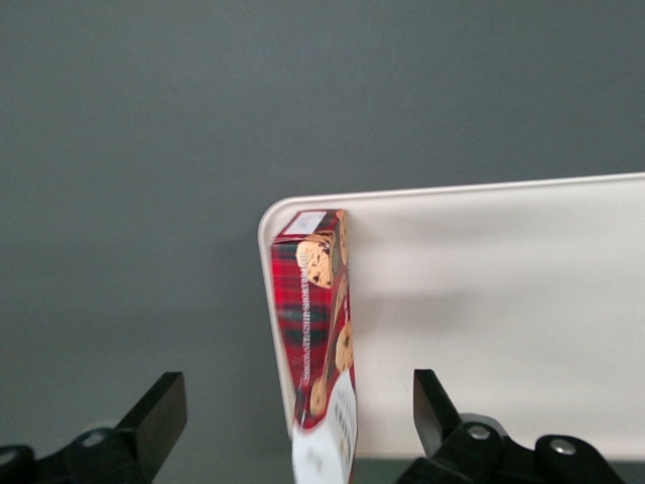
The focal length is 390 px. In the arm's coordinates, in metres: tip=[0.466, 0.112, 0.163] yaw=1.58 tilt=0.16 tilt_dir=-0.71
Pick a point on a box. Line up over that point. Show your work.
Box: at (313, 323)
Spot straight below the gripper: (296, 372)
Gap right in the image ≈ 0.008 m
Gap up in the image ≈ 0.025 m
Image right, in the arm's axes = (cos(yaw), sin(yaw)) = (cos(1.58), sin(1.58)) = (-0.009, 1.000)
Image up, in the arm's axes = (-sin(yaw), cos(yaw)) = (-1.000, -0.009)
Move = gap right · image right + gap up · image up = 0.008 · (-0.009, 1.000) + 0.025 · (-1.000, -0.009) = (-0.025, 0.008) m
Target = tip + move = (0.466, 0.112) + (-0.025, 0.008) = (0.441, 0.120) m
Distance to move = √((-0.025)² + 0.008²) = 0.026 m
Already lined up (within 0.02 m)? 0.026 ≥ 0.02, so no
